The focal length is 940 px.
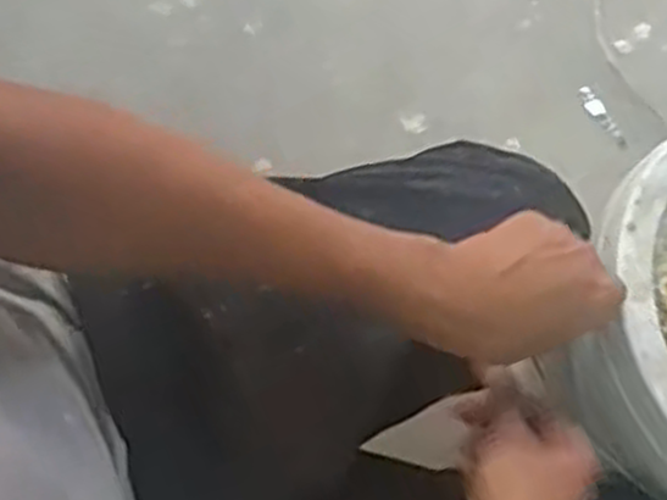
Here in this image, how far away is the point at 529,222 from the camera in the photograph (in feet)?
1.854

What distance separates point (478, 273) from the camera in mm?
528

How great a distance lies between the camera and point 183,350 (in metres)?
0.558

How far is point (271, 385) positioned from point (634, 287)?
0.236 meters

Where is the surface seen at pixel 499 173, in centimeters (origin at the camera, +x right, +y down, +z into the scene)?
(12.7, -6.0, 72.7)

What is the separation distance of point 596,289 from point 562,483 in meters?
0.105

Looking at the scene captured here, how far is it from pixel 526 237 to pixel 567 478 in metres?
0.133

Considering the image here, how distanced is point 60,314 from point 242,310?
0.106 meters

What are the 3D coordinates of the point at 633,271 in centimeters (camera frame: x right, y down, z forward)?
(18.8, 1.2, 60.6)

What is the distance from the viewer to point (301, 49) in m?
1.037

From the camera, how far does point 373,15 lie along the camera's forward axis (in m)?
1.077

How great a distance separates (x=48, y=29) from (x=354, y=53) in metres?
0.357

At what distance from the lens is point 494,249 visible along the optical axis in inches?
21.53

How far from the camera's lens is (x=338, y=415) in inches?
22.32

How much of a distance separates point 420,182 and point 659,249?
16.9 cm

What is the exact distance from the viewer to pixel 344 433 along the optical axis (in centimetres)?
56.5

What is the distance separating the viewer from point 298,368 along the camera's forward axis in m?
0.569

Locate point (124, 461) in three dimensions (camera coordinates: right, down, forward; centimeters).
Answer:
(-11.5, 11.5, 52.3)
